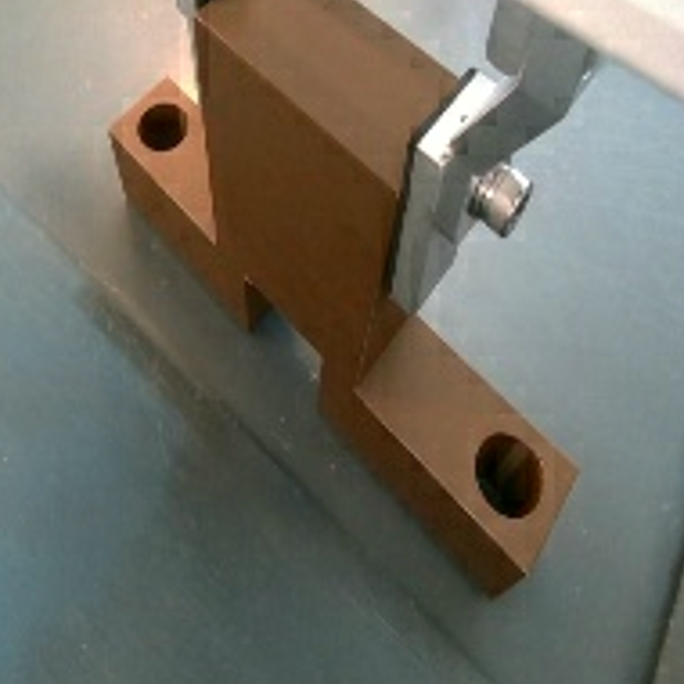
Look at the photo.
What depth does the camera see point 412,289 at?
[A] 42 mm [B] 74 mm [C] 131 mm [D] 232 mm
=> C
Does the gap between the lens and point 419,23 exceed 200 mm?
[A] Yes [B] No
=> A
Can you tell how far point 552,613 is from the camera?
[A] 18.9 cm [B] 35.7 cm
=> A
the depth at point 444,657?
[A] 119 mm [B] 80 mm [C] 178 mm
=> C
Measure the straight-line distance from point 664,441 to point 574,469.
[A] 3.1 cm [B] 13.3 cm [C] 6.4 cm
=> C
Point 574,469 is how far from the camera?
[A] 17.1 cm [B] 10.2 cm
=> A
